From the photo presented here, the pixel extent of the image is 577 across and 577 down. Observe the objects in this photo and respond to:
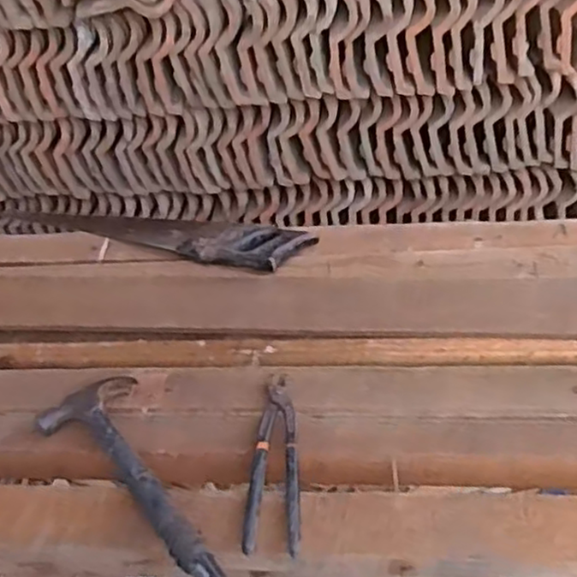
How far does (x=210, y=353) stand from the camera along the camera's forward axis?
0.81 meters

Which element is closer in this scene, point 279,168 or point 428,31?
point 428,31

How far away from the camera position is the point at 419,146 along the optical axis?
1.56 meters

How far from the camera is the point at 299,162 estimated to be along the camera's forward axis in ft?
5.25

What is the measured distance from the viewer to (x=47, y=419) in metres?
0.73

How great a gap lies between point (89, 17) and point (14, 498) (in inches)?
41.62

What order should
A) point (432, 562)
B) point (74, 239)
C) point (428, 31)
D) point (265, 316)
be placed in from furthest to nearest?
1. point (428, 31)
2. point (74, 239)
3. point (265, 316)
4. point (432, 562)

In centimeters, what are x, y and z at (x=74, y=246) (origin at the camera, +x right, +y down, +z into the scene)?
(-30.1, -5.9, 93.7)

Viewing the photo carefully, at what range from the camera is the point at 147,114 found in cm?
152.2

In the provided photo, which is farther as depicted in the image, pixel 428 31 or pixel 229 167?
pixel 229 167

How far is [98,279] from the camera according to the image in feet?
2.61

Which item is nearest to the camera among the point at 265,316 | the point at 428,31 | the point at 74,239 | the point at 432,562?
the point at 432,562

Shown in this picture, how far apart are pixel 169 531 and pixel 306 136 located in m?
1.12

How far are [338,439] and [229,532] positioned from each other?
0.477ft

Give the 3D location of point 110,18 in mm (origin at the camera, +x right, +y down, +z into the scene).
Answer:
(-366, -554, 1362)

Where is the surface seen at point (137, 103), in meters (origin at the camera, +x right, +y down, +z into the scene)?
(-0.340, -0.416, 1.500)

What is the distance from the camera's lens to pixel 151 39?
1.39 metres

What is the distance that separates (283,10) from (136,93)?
1.223 ft

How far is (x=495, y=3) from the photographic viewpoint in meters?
1.31

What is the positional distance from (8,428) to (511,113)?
3.993 feet

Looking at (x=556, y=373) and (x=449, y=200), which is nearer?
(x=556, y=373)

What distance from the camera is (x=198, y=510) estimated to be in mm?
626

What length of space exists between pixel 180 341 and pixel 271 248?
0.16 meters
